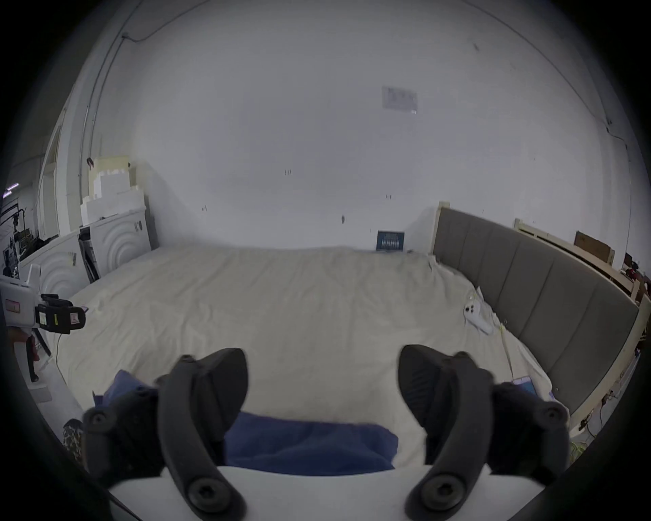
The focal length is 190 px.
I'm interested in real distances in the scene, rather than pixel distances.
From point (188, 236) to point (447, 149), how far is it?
1932mm

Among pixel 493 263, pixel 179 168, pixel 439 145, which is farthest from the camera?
pixel 179 168

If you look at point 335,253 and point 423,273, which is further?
point 335,253

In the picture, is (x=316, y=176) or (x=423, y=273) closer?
(x=423, y=273)

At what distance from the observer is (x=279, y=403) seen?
0.986 feet

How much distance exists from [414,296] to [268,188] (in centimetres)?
99.3

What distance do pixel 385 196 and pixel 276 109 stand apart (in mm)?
852

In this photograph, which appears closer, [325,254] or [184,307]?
[184,307]

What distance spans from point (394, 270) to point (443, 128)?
38.45 inches

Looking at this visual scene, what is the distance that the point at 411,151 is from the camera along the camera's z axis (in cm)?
96.0

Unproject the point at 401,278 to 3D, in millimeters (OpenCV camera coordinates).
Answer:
(318, 74, 766)

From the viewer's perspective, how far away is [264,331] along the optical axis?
0.484m

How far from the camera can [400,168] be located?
100.5cm

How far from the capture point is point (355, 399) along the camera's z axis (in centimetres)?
31.4

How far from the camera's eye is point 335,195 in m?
1.095

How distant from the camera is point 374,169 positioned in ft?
3.357

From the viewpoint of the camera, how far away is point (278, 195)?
1.108 meters

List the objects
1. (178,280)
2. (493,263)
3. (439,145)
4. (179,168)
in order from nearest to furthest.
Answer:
(493,263) → (178,280) → (439,145) → (179,168)

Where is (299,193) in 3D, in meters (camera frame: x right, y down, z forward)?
(-0.158, -0.403, 1.099)

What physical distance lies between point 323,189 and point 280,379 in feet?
3.271

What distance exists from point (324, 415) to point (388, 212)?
108.3 cm

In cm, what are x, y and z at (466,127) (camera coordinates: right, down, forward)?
(92.8, -88.6, 83.9)

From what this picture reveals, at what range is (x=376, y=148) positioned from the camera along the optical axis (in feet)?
3.197
